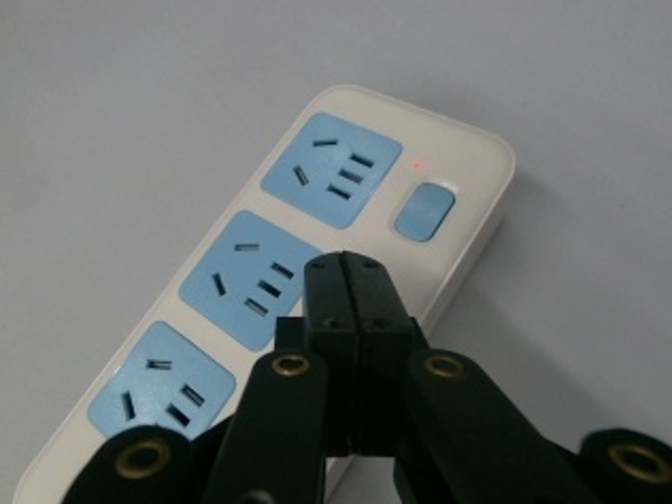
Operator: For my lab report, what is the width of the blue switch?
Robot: 1.1 cm
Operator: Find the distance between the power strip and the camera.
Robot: 13.6 cm
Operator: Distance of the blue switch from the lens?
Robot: 12.9 cm
